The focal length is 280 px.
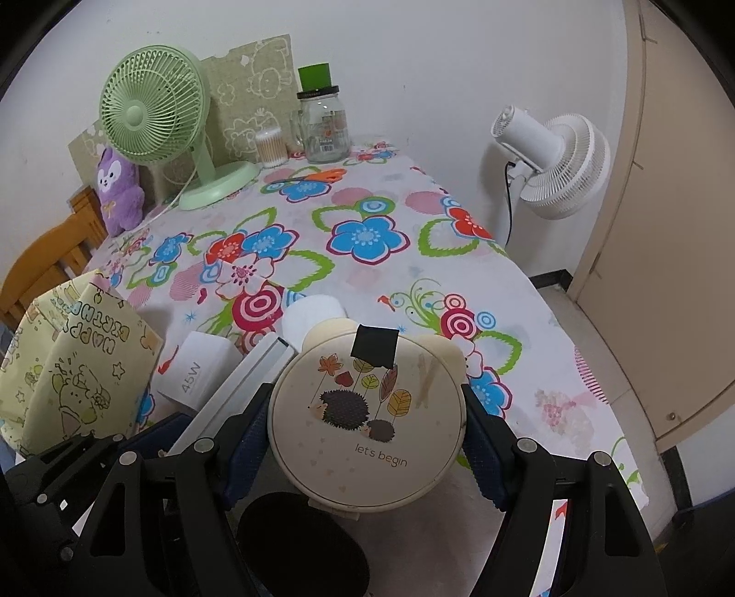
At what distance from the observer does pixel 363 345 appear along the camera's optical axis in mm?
115

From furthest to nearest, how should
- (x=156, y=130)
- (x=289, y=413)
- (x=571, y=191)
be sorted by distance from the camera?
(x=571, y=191) > (x=156, y=130) > (x=289, y=413)

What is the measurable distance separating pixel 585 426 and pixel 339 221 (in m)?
0.301

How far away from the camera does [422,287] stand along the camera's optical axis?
225mm

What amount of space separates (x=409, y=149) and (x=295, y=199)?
38.7 centimetres

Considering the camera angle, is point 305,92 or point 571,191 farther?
point 571,191

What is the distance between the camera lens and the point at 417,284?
0.227 metres

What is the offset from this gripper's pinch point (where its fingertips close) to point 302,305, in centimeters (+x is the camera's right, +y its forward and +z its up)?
(-4.7, 7.2, 4.3)

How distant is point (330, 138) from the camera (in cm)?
41.0

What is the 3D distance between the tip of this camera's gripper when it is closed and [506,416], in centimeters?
9.1

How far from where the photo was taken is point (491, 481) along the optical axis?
0.223 ft

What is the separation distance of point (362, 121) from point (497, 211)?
49.8cm

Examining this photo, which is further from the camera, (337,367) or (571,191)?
(571,191)

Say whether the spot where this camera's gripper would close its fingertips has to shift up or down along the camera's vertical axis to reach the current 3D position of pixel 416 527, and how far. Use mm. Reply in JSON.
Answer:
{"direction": "down", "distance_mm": 74}

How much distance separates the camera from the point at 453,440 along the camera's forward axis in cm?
8.7

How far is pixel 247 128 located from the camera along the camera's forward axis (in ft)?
1.538

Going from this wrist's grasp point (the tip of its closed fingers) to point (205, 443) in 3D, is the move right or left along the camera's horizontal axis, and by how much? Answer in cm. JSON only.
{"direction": "left", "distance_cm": 5.1}

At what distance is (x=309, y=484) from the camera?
80 mm

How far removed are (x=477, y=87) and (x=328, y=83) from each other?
15.38 inches

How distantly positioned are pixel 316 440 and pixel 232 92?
0.638 m

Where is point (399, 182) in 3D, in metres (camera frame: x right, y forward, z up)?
(0.048, 0.360, 0.183)

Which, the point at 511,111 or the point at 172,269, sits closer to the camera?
the point at 172,269

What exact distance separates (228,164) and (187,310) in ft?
1.348

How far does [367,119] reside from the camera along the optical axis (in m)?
0.516

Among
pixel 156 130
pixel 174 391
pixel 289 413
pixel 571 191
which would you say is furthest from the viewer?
pixel 571 191

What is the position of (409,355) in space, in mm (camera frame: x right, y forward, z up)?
(18, 110, -16)

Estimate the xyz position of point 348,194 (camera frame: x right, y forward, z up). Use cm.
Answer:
(-2.1, 34.8, 15.7)
